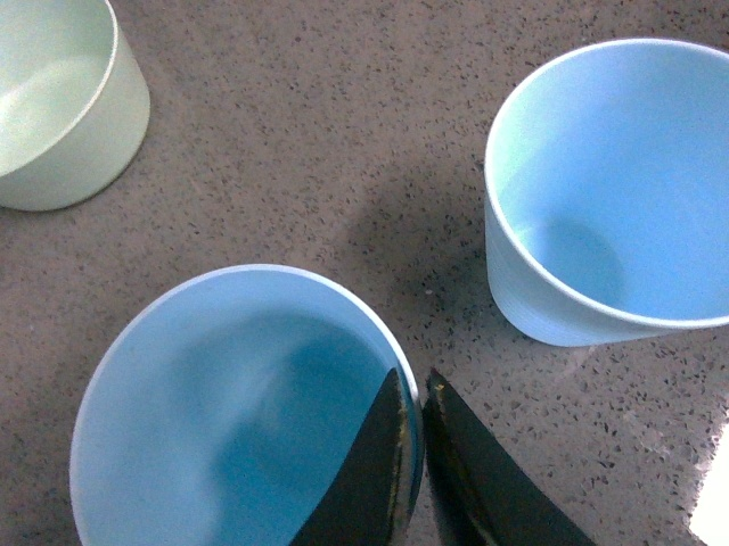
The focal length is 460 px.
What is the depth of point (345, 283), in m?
0.192
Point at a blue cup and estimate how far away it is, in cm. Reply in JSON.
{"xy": [229, 398], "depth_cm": 15.2}
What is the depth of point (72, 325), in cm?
20.4
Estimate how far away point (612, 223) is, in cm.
16.7
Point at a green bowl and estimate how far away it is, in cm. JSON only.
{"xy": [57, 102], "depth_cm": 24.3}
